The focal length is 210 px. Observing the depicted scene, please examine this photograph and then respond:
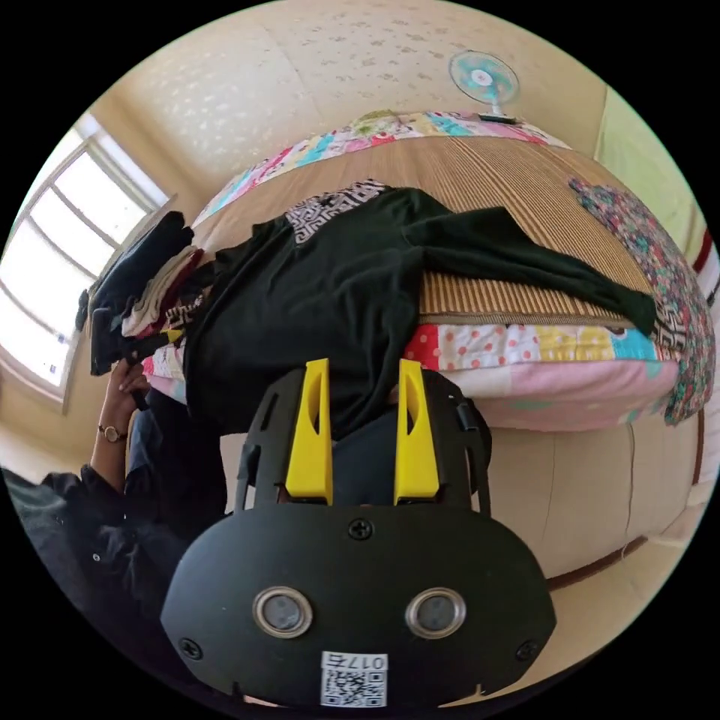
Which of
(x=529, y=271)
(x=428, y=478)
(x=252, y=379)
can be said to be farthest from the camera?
(x=252, y=379)

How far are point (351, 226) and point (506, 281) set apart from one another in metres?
0.28

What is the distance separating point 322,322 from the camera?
0.28 metres

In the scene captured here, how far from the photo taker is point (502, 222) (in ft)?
0.71

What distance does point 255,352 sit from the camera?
30.9 centimetres

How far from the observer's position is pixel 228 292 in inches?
14.61

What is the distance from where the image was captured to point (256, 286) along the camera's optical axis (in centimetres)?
36.5

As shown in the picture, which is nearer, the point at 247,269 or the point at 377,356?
the point at 377,356

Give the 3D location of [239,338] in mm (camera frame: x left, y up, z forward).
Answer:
(209, 49, 327)

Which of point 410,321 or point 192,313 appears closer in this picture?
point 410,321

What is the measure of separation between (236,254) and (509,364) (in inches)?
23.88

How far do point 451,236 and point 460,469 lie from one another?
301 millimetres

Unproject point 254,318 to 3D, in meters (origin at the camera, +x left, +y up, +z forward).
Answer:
(0.182, 0.083, 0.330)

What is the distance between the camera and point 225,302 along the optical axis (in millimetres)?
374

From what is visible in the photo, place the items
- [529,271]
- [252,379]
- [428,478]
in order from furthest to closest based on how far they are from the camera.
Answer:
[252,379], [529,271], [428,478]

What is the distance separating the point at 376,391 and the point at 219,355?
0.29 m

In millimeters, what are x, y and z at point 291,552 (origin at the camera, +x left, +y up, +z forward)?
(17, -46, 38)

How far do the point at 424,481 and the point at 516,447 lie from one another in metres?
0.96

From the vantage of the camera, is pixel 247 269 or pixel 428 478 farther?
pixel 247 269

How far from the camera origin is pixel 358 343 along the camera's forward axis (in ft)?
0.85

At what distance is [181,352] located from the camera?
0.40m

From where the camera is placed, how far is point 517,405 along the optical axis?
9.33 inches

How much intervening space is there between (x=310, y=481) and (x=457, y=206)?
18.31 inches
